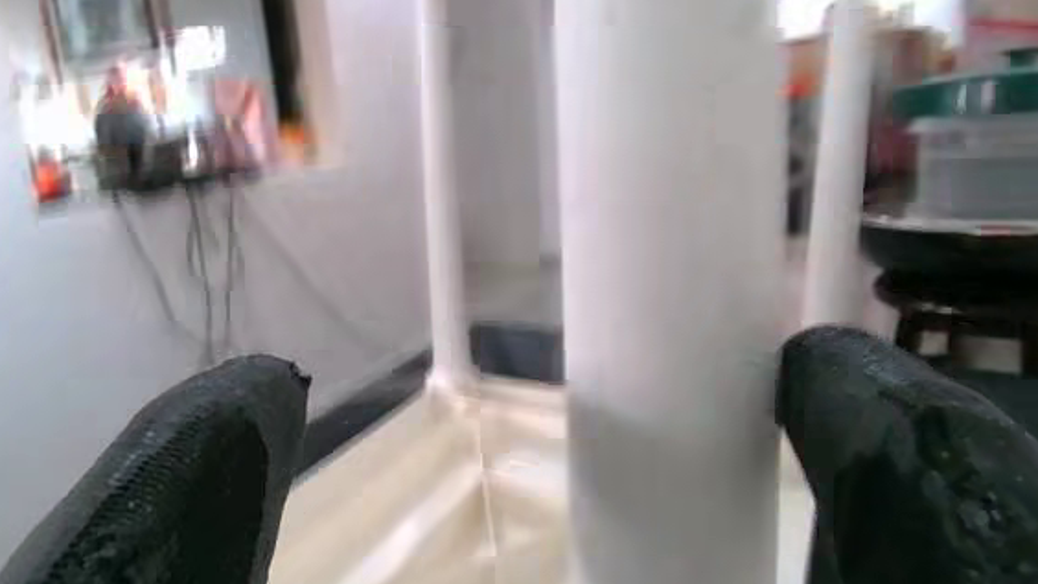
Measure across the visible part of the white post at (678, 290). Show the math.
Physical size: about 2.7 cm
Edge pixels: (566, 291), (782, 290)
Size in pixels = sqrt((782 - 566)^2 + (291 - 290)^2) = 216 px
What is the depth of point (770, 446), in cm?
9.8
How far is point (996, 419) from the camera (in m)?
0.068
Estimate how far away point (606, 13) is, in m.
0.088
